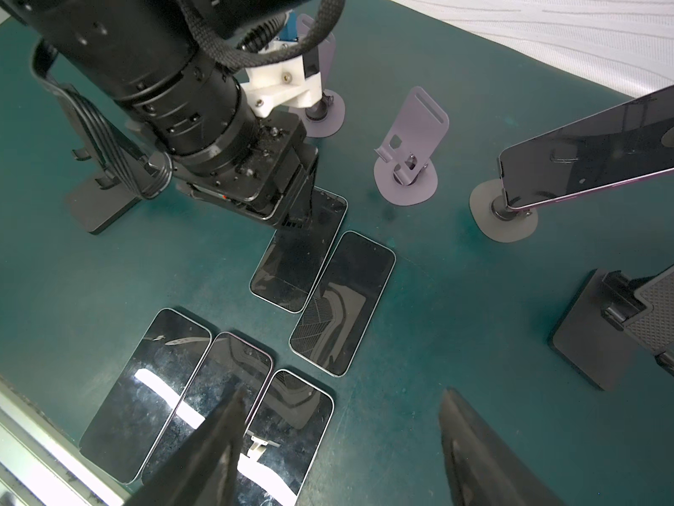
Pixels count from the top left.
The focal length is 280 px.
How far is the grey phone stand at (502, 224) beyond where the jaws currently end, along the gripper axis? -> 26.7 centimetres forward.
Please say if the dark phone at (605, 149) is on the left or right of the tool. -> Right for the dark phone at (605, 149).
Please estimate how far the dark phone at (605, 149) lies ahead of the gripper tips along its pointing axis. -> Something like 20.1 centimetres.
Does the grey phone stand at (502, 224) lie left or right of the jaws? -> I'm going with right.
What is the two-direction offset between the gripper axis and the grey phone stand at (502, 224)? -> It's 20.6 centimetres right and 5.4 centimetres down in the gripper's frame.
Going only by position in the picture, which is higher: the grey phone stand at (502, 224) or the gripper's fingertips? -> In the picture, the grey phone stand at (502, 224) appears higher than the gripper's fingertips.
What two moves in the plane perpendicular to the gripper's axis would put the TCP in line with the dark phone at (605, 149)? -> The alignment correction needed for the dark phone at (605, 149) in gripper coordinates is 24.1 centimetres right and 4.3 centimetres up.
